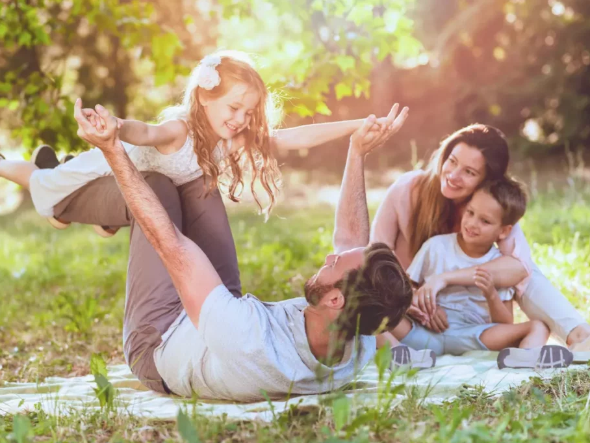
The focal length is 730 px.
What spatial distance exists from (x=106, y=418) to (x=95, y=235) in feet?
19.9

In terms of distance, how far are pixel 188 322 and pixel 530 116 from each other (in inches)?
410

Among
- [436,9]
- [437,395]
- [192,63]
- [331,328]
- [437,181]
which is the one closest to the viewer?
[331,328]

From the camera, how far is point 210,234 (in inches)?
135

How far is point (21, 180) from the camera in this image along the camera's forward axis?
12.5 feet

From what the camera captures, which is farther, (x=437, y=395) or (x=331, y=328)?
(x=437, y=395)

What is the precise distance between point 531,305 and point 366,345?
1459mm

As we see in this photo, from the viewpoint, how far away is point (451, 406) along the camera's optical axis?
2551mm

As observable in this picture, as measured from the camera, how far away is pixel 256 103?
11.0ft

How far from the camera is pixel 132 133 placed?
9.66 feet

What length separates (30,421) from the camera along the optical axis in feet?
8.60

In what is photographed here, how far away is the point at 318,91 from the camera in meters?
4.91

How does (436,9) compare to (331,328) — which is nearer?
(331,328)

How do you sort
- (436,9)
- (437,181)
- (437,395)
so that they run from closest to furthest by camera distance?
1. (437,395)
2. (437,181)
3. (436,9)

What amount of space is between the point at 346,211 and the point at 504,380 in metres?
1.02

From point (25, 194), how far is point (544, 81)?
32.4 ft

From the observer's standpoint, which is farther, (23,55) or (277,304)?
(23,55)

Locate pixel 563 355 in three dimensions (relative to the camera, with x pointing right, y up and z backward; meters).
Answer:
(1.20, -0.60, -3.26)

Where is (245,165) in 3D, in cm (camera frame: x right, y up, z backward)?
(-24, 28, -359)

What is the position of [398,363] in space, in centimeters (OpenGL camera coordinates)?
(48, -66, -339)

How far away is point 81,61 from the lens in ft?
42.5

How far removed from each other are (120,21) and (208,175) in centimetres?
202

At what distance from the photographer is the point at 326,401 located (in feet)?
7.96
